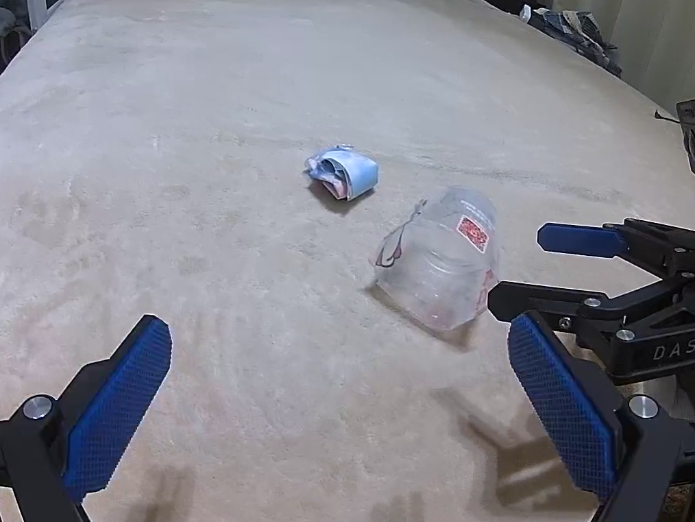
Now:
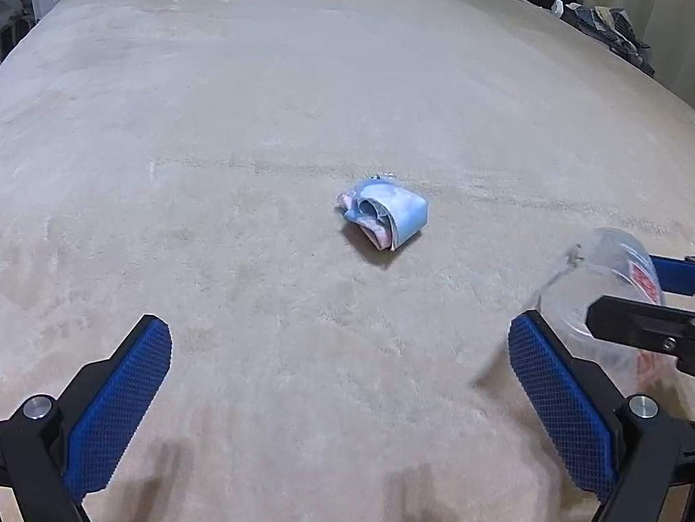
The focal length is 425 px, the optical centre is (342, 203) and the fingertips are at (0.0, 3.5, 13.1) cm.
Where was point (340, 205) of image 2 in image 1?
[307, 168]
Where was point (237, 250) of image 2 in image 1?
[224, 200]
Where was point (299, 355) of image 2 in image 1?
[274, 275]
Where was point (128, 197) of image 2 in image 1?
[135, 163]
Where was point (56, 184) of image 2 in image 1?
[74, 155]
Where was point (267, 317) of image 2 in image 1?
[248, 249]
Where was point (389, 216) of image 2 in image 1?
[345, 171]
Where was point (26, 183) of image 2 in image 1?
[47, 155]
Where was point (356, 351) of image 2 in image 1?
[318, 273]
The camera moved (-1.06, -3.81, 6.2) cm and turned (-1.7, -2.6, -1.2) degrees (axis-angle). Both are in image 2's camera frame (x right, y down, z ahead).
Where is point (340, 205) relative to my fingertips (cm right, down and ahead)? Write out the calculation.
Same point in image 1: (307, 168)
Lens distortion: small
With the camera's turn undone = (307, 168) rotated by (1.7, 2.6, 1.2) degrees = (327, 155)
Shift in y = 155 - 205 = -50 px
Pixels from centre = 155 - 203 = -48 px
Depth = (focal length * move down - pixels from centre * move ahead) / shift = (425 * (-3.81) - (-48) * 6.2) / (-50) = (-1619.25 - (-297.6)) / (-50) = -1321.65 / (-50) = 26.4 cm
Right of the camera = (x - centre x) * depth / focal length = (340 - 342) * 26.4 / 425 = -0.1 cm
Down from the camera = (y - centre y) * depth / focal length = (205 - 203) * 26.4 / 425 = 0.1 cm
Offset = (right, down, depth) - fingertips = (-0.1, 0.1, 26.4) - (0.0, 3.5, 13.1) = (-0.1, -3.4, 13.3) cm
If I closed now, would that point be between the fingertips? no
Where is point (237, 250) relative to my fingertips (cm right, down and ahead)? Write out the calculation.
Same point in image 1: (224, 200)
Lens distortion: small
With the camera's turn undone = (224, 200) rotated by (1.7, 2.6, 1.2) degrees = (245, 185)
Shift in y = 185 - 250 = -65 px
Pixels from centre = 185 - 203 = -18 px
Depth = (focal length * move down - pixels from centre * move ahead) / shift = (425 * (-3.81) - (-18) * 6.2) / (-65) = (-1619.25 - (-111.6)) / (-65) = -1507.65 / (-65) = 23.2 cm
Right of the camera ≈ -5.9 cm
Down from the camera ≈ 2.6 cm
Offset = (right, down, depth) - fingertips = (-5.9, 2.6, 23.2) - (0.0, 3.5, 13.1) = (-5.9, -0.9, 10.1) cm
If I closed now, would that point be between the fingertips? no
